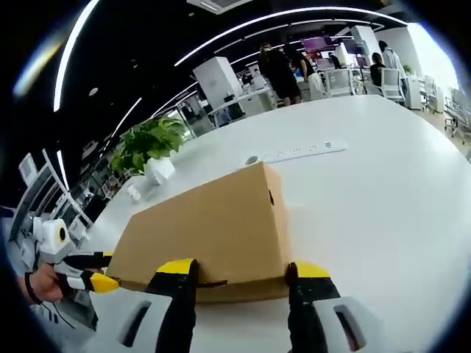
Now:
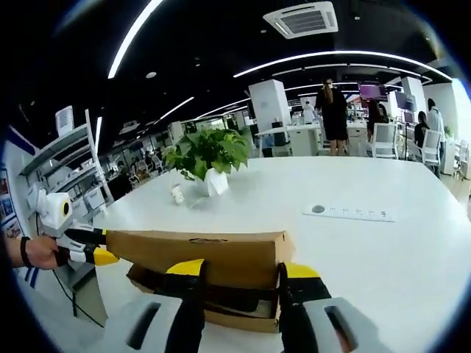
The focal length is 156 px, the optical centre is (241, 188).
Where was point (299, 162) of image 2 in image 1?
[241, 124]
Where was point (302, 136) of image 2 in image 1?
[253, 102]
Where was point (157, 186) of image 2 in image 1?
[123, 193]
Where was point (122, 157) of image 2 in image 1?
[92, 180]
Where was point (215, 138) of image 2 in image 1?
[146, 129]
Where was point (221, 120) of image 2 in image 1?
[176, 110]
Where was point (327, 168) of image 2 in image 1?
[268, 121]
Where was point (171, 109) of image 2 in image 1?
[124, 117]
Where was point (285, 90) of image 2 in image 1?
[231, 64]
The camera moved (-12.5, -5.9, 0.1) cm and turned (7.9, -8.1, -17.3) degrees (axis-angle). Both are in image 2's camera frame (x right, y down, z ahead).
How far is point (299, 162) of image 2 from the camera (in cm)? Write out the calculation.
Same point in image 1: (241, 124)
Lens distortion: too large to triangulate
Estimated depth: about 84.5 cm
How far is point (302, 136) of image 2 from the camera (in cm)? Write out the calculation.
Same point in image 1: (253, 102)
Lens distortion: too large to triangulate
Estimated depth: about 278.5 cm
